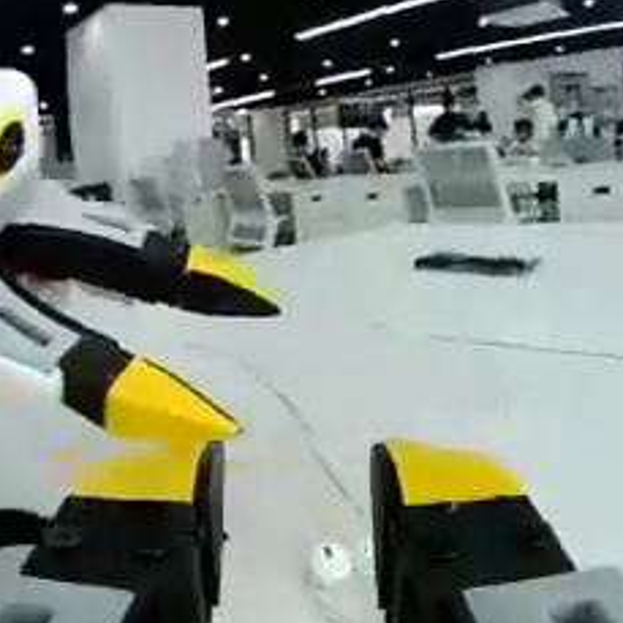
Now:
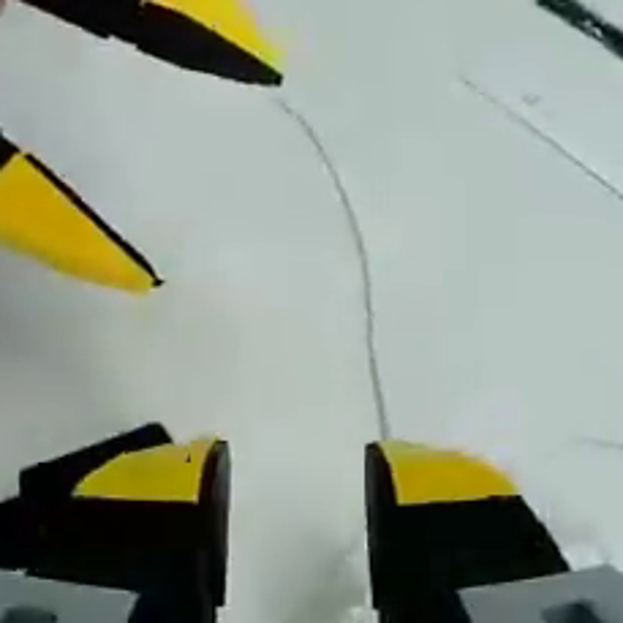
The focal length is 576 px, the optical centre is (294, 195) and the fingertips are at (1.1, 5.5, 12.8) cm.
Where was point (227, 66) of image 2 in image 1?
[243, 307]
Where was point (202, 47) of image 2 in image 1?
[227, 297]
